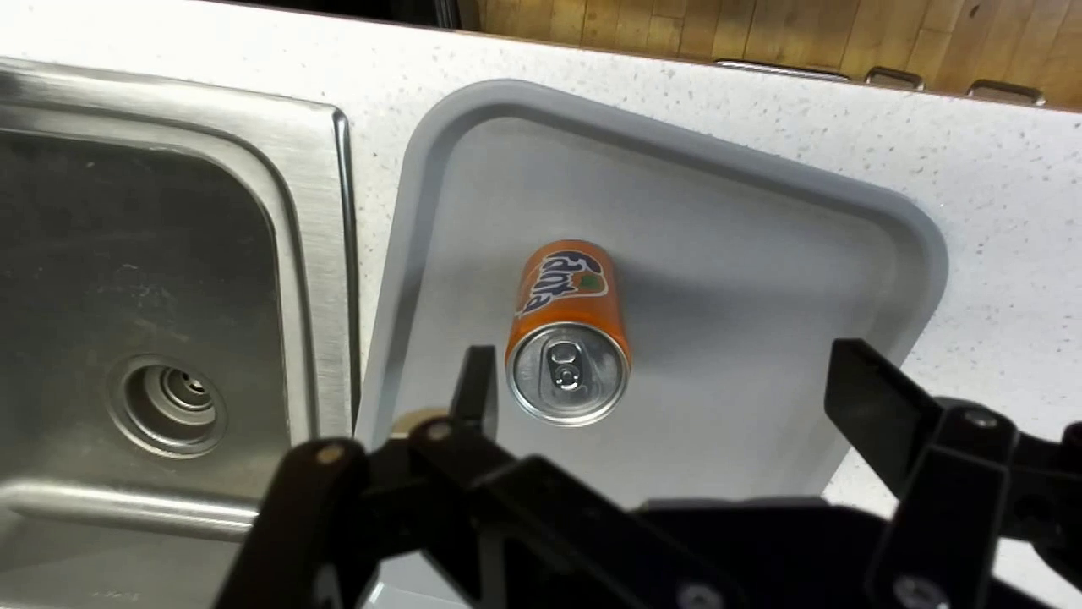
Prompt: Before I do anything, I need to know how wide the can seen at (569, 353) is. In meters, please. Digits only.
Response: 0.052

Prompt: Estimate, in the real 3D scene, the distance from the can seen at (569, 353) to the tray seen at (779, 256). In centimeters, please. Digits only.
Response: 15.7

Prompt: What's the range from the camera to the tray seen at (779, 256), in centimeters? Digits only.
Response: 34.8

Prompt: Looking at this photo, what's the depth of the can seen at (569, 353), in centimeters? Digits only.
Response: 26.1

